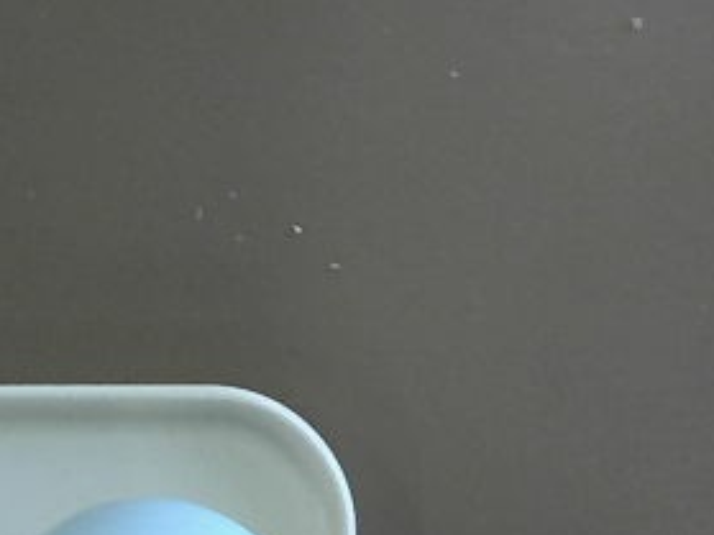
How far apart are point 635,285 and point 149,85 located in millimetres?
130

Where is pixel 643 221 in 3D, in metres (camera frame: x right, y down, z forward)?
(0.069, -0.011, 0.294)

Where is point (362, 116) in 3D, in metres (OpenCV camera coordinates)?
(0.001, -0.038, 0.295)

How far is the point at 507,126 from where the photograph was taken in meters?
0.294

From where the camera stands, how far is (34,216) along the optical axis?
29.9cm

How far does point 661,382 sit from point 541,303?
0.034 metres

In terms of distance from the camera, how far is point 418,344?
29.7cm

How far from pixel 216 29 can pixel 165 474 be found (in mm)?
114

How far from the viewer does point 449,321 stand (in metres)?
0.297

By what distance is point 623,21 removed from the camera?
29.3 cm

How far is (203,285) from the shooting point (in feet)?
0.978

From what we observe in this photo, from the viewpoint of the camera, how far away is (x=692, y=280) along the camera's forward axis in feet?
0.967

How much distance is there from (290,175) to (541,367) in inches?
3.07

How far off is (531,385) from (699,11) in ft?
0.323

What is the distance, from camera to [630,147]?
0.964 ft

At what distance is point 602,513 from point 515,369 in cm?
4.1

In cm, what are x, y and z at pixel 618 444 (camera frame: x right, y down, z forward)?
(6.3, 4.3, 29.7)

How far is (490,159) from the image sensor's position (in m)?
0.295
